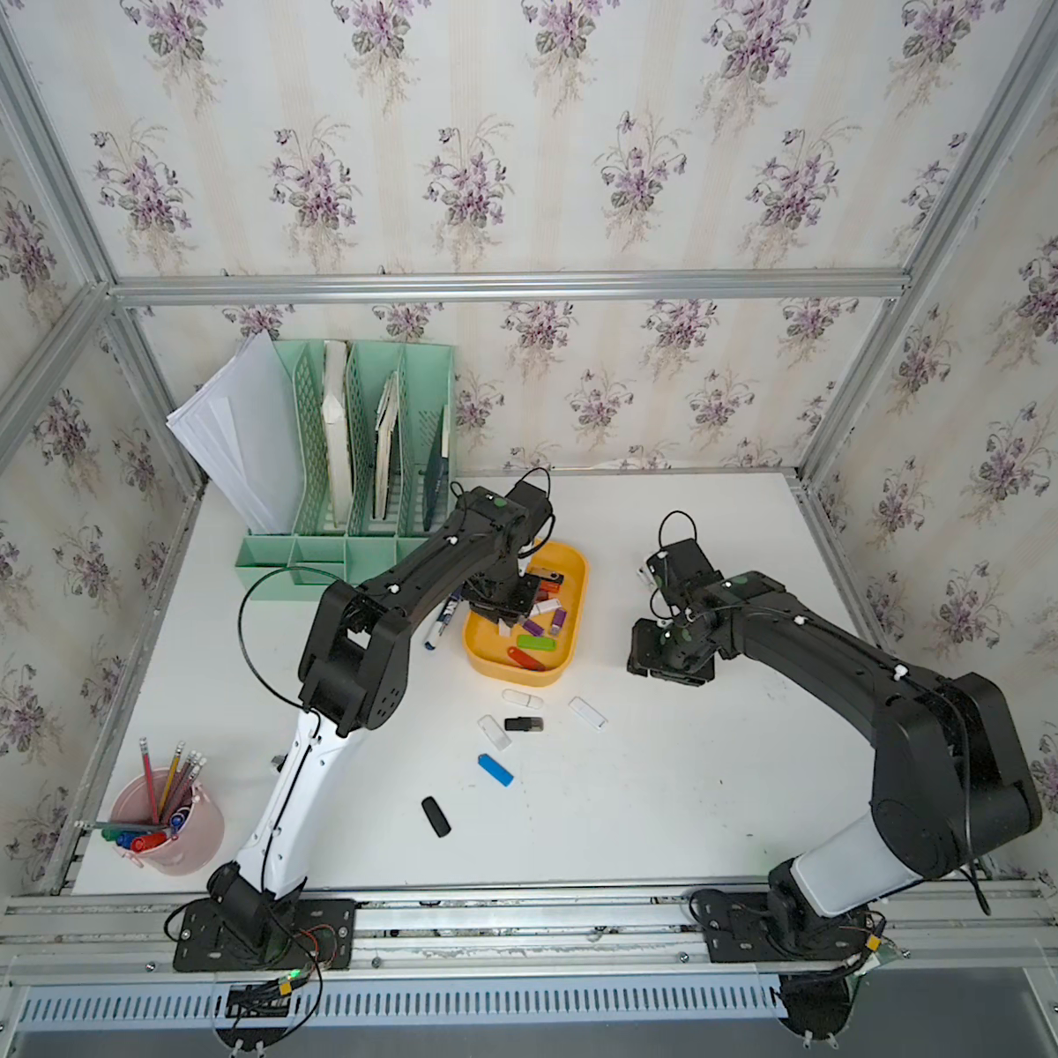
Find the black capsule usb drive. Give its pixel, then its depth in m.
(441, 824), 0.827 m
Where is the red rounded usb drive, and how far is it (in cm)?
(514, 652), 98.4 cm
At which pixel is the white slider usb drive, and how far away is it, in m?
(475, 788), 0.860 m
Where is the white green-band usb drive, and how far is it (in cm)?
(531, 700), 93.2 cm
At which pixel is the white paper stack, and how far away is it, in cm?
(243, 426), 96.5 cm
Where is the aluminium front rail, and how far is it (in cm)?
(985, 925), 77.3 cm
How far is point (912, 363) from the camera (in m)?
1.003
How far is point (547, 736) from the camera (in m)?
0.909
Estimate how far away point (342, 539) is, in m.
1.019
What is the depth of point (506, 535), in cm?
73.5
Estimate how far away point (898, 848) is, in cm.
48.2
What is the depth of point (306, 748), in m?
0.626
